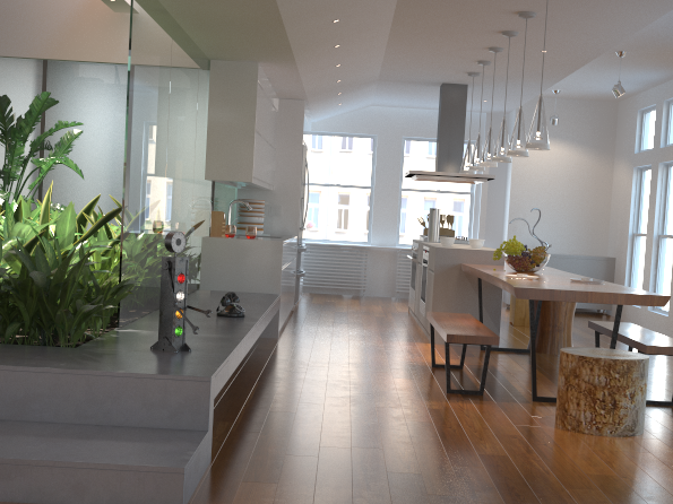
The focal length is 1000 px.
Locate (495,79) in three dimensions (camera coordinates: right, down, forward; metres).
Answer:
(1.62, -1.75, 10.22)

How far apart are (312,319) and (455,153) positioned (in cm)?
239

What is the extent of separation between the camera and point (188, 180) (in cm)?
753

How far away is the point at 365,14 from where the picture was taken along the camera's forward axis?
7.00 metres

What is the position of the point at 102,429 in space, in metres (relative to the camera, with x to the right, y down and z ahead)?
(-0.92, 0.70, 3.95)

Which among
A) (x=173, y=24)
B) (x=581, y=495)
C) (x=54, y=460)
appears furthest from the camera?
(x=173, y=24)

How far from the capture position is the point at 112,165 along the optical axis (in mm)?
8993

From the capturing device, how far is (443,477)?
13.4 ft

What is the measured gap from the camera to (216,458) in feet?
13.8

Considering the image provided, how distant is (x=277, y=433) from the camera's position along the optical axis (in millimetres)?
4746

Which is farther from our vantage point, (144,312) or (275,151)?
(275,151)

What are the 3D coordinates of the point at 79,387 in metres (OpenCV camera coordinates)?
(-1.03, 0.54, 4.03)

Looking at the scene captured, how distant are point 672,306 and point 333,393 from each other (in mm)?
5540

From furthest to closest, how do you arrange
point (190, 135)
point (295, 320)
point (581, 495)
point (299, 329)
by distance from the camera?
point (295, 320)
point (299, 329)
point (190, 135)
point (581, 495)

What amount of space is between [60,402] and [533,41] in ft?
17.4

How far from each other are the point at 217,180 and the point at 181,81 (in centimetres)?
144

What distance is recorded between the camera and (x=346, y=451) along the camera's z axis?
445 centimetres

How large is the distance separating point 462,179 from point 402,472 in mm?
6682

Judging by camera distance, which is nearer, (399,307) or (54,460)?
(54,460)

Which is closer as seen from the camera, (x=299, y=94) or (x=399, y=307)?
(x=299, y=94)

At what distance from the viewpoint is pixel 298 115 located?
425 inches

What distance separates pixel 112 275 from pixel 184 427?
2012mm

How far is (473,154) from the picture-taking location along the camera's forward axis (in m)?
9.16
